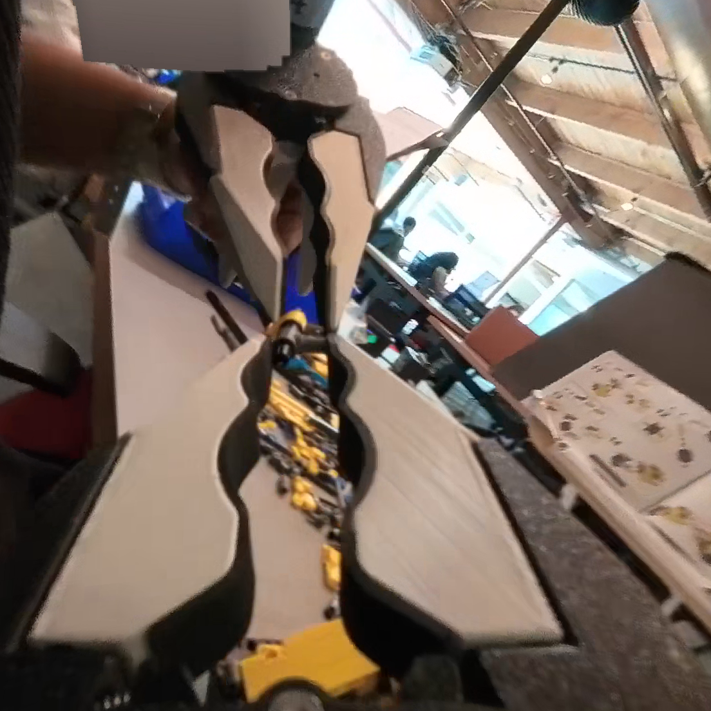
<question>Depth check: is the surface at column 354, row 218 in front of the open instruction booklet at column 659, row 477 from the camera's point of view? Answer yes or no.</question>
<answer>Yes.</answer>
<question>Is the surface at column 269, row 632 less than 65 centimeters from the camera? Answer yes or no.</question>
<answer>Yes.</answer>
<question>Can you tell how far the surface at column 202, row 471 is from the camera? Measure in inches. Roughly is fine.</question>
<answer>3 inches.</answer>
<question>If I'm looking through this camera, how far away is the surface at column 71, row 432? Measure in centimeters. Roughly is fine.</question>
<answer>67 centimeters.</answer>
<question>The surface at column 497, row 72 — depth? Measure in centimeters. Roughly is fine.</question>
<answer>189 centimeters.</answer>
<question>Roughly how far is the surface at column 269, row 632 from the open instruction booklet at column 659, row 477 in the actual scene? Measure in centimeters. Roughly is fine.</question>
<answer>46 centimeters.</answer>
